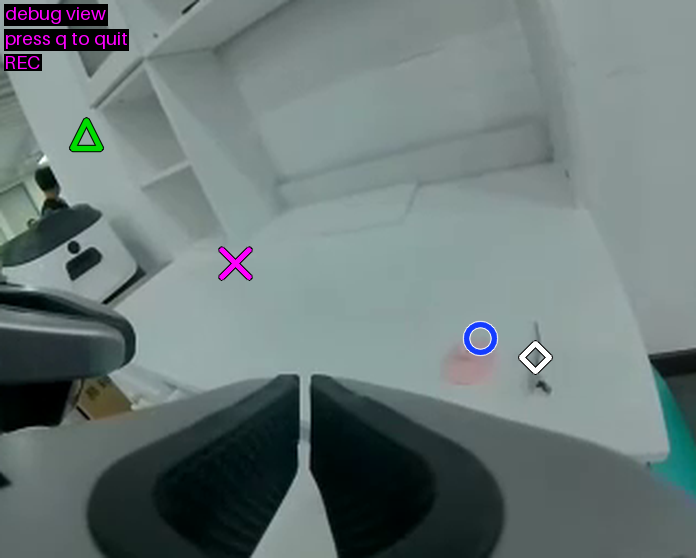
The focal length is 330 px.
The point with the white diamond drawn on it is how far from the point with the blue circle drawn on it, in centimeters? 5.9
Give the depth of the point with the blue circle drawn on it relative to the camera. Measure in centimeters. 34.1
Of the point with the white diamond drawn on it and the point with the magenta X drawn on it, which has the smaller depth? point with the white diamond drawn on it
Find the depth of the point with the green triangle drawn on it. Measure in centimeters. 109.9
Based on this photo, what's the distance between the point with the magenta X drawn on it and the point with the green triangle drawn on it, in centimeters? 113.4
